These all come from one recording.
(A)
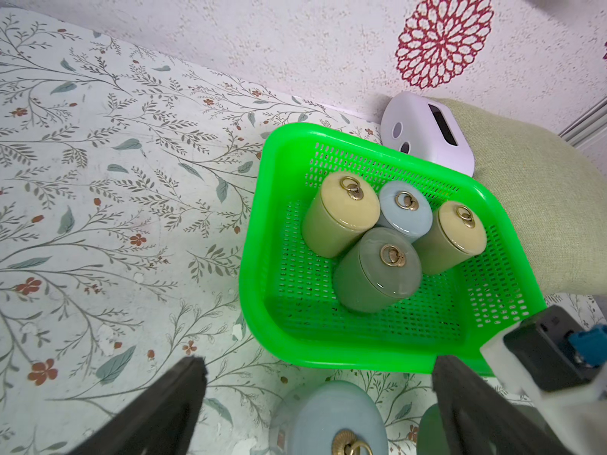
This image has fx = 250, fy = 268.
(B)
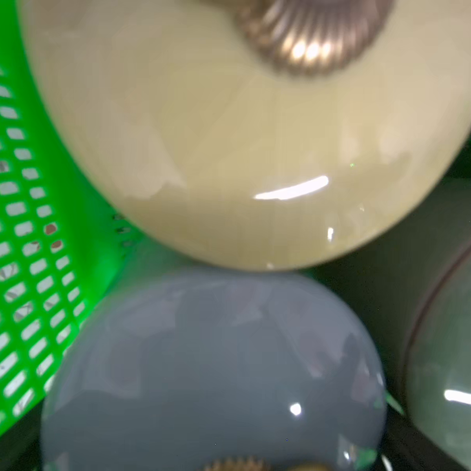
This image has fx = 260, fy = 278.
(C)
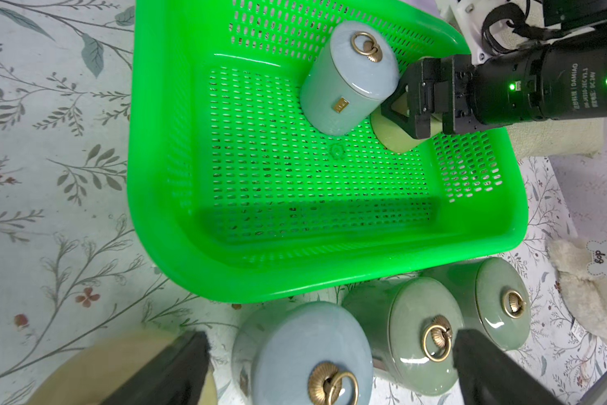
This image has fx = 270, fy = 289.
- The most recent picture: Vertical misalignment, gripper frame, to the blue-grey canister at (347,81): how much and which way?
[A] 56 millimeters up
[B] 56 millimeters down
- A
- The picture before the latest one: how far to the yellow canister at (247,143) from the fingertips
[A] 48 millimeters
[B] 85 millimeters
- B
